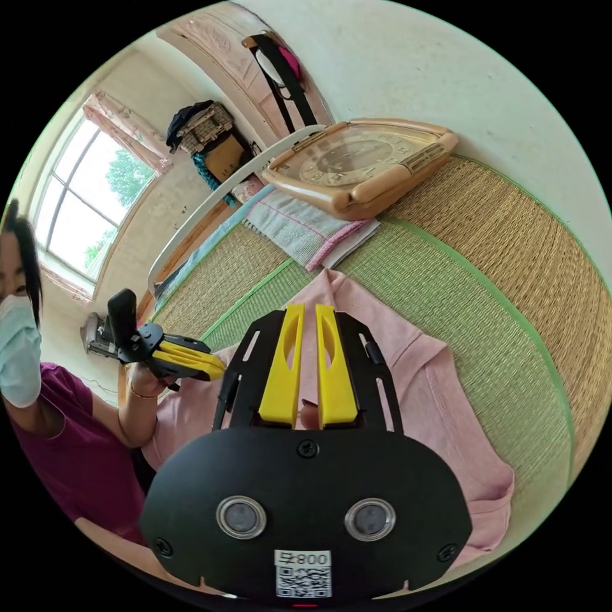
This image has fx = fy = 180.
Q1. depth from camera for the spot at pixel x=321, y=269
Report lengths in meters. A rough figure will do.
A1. About 0.29 m.

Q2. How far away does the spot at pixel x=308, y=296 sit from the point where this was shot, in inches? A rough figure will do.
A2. 11 in.

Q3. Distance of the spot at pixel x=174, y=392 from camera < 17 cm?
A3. No

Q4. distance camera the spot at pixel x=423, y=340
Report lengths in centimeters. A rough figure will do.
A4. Estimated at 18 cm.

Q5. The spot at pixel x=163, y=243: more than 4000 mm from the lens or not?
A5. No

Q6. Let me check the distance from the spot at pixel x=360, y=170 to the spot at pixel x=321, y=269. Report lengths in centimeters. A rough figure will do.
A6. 22 cm or so.

